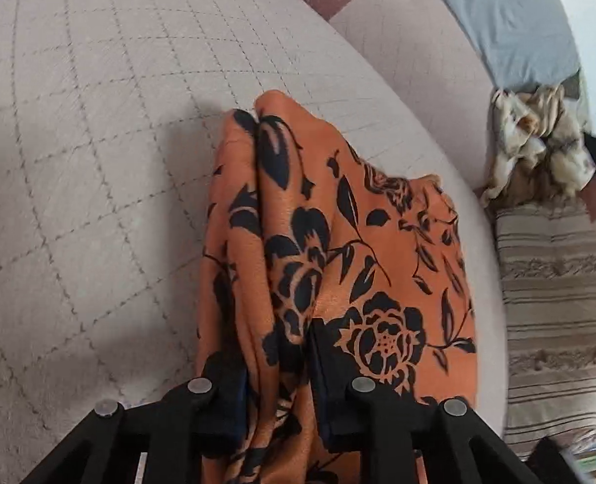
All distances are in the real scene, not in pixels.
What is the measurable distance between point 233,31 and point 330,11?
1.024ft

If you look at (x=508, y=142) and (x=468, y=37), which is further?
(x=508, y=142)

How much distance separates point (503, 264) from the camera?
0.722 meters

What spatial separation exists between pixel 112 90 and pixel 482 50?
77.8 cm

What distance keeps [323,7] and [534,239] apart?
794 millimetres

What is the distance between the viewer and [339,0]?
379mm

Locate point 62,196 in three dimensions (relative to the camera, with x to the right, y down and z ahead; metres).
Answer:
(-0.086, -0.017, 0.087)

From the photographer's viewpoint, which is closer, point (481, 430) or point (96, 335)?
point (481, 430)

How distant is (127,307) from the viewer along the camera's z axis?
0.096 m

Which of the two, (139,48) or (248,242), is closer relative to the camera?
(248,242)

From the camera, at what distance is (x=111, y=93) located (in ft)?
0.365

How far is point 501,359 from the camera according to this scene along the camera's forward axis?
54.6 cm

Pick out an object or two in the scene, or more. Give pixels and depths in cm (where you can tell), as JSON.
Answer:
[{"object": "quilted beige sofa seat", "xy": [53, 155], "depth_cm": 8.6}, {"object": "striped cushion", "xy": [550, 305]}]

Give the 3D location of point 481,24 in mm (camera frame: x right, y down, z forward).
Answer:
(439, -501, 476)

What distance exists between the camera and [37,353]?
6.6 centimetres

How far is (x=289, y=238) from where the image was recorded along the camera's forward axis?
10.6 centimetres

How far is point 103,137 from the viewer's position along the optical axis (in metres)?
0.104

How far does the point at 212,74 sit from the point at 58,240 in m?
0.135
